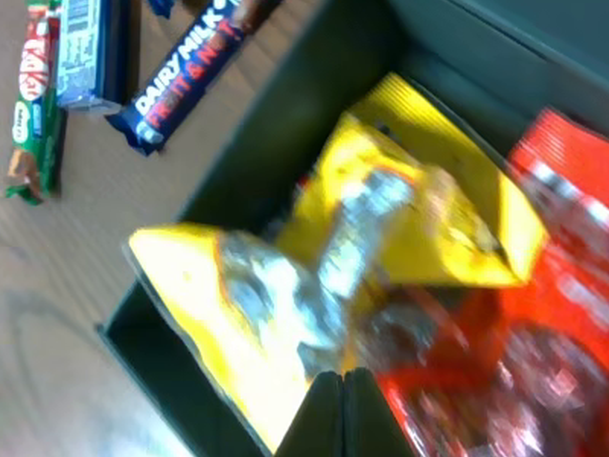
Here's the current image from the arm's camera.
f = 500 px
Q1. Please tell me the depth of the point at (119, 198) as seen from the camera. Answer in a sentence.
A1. The estimated depth of the point at (119, 198) from the camera is 319 mm.

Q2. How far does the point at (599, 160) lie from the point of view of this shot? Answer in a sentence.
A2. The camera sees the point at (599, 160) at a depth of 153 mm.

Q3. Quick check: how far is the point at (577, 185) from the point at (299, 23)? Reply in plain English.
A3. Straight-line distance, the point at (577, 185) to the point at (299, 23): 172 mm.

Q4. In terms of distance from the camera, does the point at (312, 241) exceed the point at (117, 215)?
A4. no

